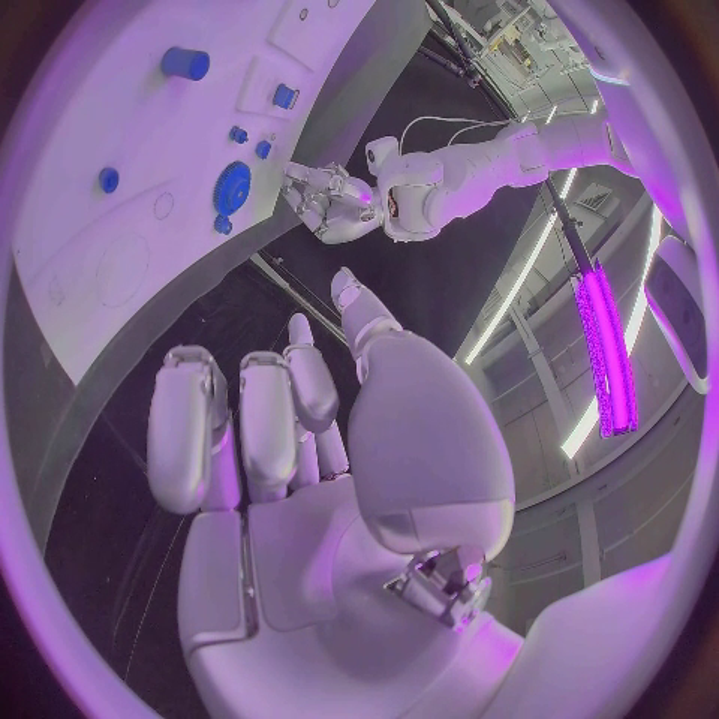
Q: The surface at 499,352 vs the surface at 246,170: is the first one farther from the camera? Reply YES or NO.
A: YES.
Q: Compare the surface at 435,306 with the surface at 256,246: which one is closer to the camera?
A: surface at 256,246
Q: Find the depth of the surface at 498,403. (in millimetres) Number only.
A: 2300
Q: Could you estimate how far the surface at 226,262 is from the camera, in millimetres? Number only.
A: 304
